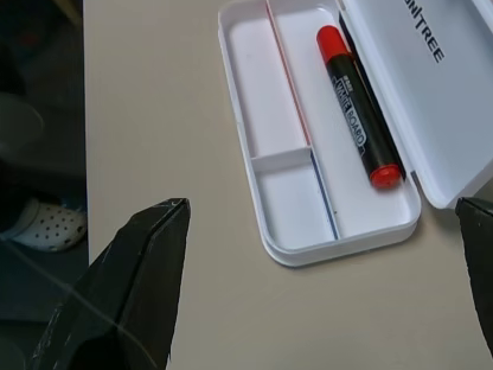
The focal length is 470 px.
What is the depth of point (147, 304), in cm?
9.1
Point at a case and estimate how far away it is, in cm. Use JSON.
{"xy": [450, 75], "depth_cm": 22.8}
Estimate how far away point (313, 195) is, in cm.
26.0
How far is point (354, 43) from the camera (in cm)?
30.2
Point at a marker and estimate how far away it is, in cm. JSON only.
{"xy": [377, 150], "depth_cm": 25.6}
